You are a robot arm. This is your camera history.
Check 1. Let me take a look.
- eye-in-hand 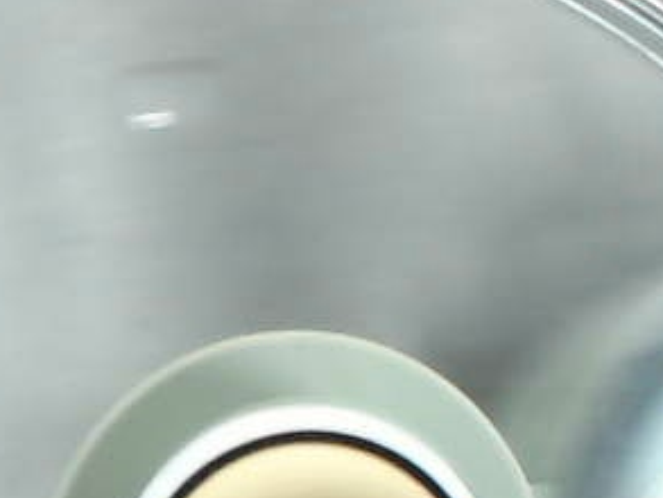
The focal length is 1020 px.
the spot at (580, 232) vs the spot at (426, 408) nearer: the spot at (426, 408)
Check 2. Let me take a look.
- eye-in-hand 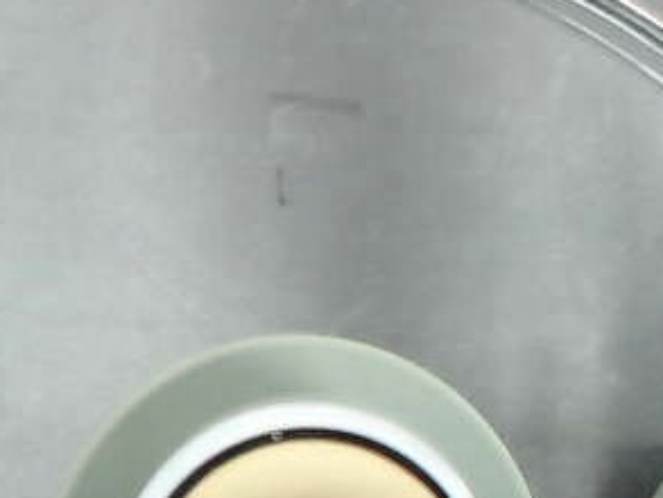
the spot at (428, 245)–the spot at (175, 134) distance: 11 cm
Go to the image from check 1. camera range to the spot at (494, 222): 40 cm
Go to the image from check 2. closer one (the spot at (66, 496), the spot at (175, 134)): the spot at (66, 496)
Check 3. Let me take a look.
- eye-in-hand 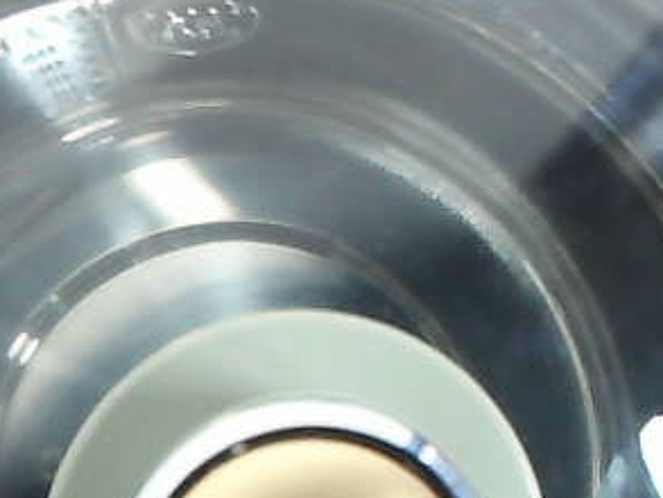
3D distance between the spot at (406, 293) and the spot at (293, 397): 16 cm
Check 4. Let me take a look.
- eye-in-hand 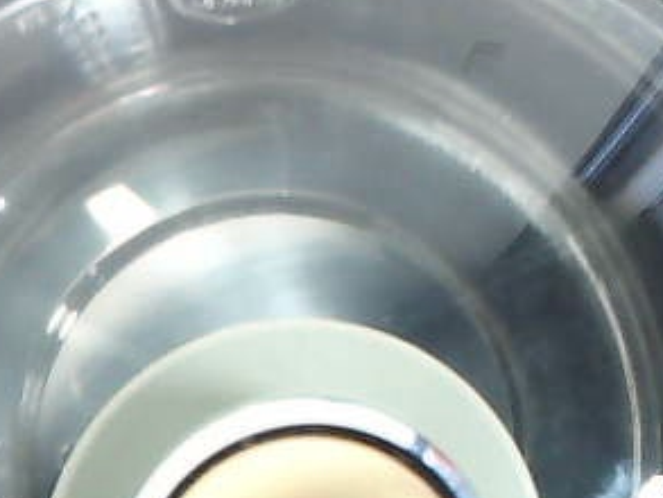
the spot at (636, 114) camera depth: 18 cm
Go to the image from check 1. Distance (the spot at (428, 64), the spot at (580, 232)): 9 cm
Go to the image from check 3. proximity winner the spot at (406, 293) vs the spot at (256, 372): the spot at (256, 372)
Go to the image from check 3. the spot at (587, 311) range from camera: 24 cm
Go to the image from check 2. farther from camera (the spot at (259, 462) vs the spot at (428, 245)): the spot at (428, 245)
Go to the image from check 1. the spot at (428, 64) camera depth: 42 cm
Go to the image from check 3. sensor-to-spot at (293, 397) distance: 10 cm
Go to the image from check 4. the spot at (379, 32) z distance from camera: 19 cm
